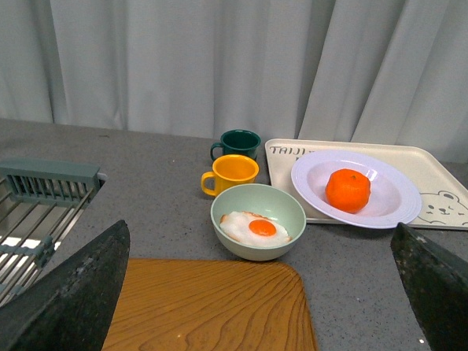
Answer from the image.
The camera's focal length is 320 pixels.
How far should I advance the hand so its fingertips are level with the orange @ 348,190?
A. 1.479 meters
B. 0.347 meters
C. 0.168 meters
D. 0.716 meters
B

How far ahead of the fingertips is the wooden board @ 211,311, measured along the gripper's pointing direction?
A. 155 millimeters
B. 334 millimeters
A

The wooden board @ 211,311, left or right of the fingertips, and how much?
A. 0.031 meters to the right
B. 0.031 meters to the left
B

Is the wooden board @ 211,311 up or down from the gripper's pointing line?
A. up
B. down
B

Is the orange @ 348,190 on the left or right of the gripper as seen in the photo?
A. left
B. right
B

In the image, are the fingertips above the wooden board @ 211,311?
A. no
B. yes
B

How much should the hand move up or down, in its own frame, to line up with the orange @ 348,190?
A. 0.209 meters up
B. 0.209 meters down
B

